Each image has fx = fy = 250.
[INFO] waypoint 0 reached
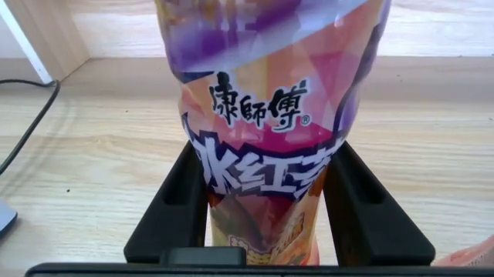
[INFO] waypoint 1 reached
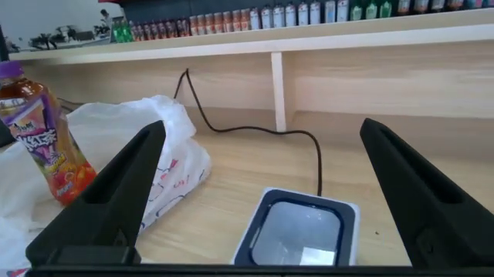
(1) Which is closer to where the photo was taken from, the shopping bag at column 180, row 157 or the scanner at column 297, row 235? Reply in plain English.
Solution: The scanner is in front.
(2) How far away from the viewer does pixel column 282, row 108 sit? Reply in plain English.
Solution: The camera is 46 cm from pixel column 282, row 108.
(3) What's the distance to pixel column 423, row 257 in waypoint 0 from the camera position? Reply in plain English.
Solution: Looks like 6 cm.
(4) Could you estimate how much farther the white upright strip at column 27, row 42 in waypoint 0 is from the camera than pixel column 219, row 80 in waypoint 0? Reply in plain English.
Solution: Around 29 cm deeper.
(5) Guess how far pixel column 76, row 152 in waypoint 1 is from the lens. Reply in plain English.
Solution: Roughly 37 cm.
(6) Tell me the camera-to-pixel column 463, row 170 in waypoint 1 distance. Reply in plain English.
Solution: I'd say 34 cm.
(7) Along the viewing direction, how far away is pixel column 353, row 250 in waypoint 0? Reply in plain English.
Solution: Roughly 8 cm from the viewpoint.
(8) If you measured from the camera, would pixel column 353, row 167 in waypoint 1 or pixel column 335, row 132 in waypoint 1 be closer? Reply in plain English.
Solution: I'd say pixel column 353, row 167 in waypoint 1.
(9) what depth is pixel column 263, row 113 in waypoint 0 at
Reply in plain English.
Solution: Close to 7 cm.
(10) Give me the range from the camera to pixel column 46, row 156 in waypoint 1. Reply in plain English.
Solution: Roughly 34 cm from the viewpoint.
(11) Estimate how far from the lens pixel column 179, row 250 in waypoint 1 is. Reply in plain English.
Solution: Somewhere near 29 cm.
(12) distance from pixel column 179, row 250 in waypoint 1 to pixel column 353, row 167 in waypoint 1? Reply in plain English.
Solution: Close to 27 cm.
